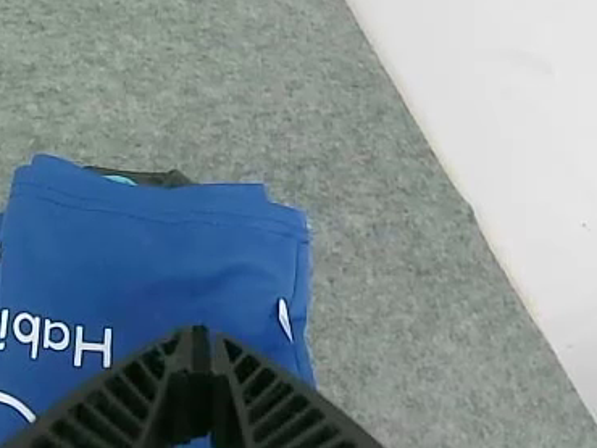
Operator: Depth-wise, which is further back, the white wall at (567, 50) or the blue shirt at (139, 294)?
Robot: It would be the white wall.
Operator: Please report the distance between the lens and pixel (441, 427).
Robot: Maybe 46.6 centimetres.
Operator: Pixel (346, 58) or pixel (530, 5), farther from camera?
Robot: I think pixel (346, 58).
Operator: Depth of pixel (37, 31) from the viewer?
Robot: It's roughly 48.5 centimetres from the lens.
